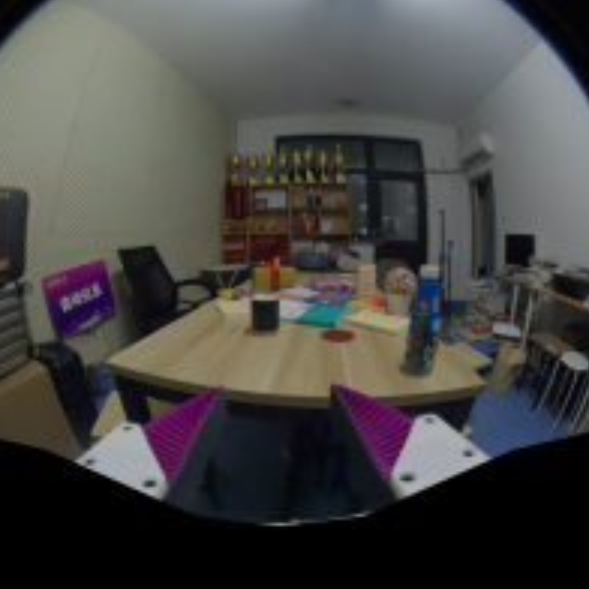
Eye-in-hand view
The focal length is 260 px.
Figure out the depth difference between pixel (x=190, y=160) and the closer purple sign near (x=79, y=299)
Roughly is fine.
Answer: 4 ft
How far is the purple sign near (x=79, y=299) from pixel (x=383, y=247)? Roughly is fine.
Answer: 12 ft
Find the depth of pixel (x=326, y=172). Roughly is fine.
Answer: 11 ft
How long would a straight line from pixel (x=476, y=428) to pixel (x=317, y=253) be? Roughly is fine.
Answer: 8 ft
